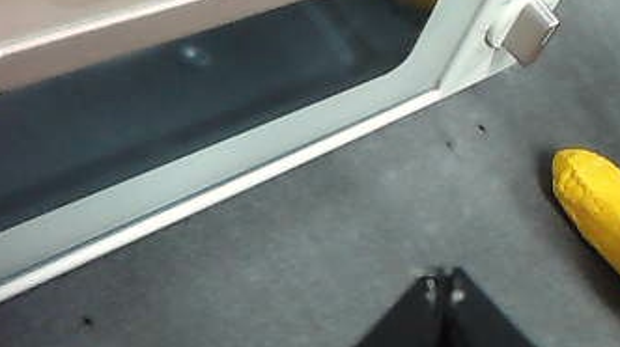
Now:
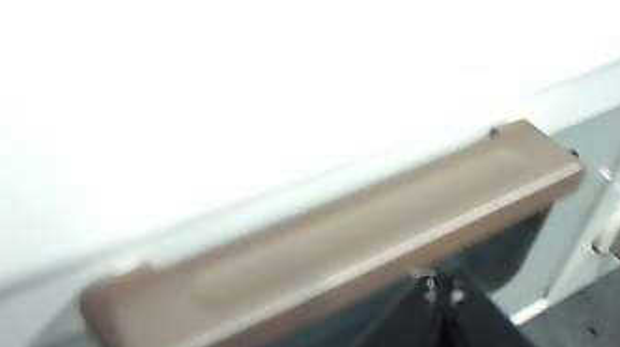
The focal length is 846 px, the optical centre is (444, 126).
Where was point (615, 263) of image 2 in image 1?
[507, 60]
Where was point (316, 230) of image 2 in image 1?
out of view
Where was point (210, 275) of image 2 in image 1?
out of view
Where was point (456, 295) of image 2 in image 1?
on the gripper
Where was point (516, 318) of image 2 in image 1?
[407, 107]
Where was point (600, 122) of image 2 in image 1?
out of view
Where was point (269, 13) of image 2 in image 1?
out of view
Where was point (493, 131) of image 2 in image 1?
out of view
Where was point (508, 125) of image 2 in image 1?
out of view
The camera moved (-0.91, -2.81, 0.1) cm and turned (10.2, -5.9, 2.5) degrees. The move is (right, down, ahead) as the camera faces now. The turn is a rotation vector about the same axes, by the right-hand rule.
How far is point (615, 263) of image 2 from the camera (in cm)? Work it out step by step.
In image 1: (507, 60)
Lens distortion: small
Without the rotation = (507, 60) rotated by (-10.2, 5.9, -2.5) degrees = (596, 207)
Disparity in y = 207 − 263 = -56 px
Pixels from centre = 207 − 126 = 81 px
Depth = (focal length × move down − pixels from centre × move ahead) ÷ disparity = (846 × (-2.81) − 81 × 0.1) ÷ (-56) = (-2377.26 − 8.1) ÷ (-56) = -2385.36 ÷ (-56) = 42.6 cm
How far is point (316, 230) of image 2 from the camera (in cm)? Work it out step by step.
In image 1: out of view, so can't triangulate
Estimated depth ≈ 20.2 cm
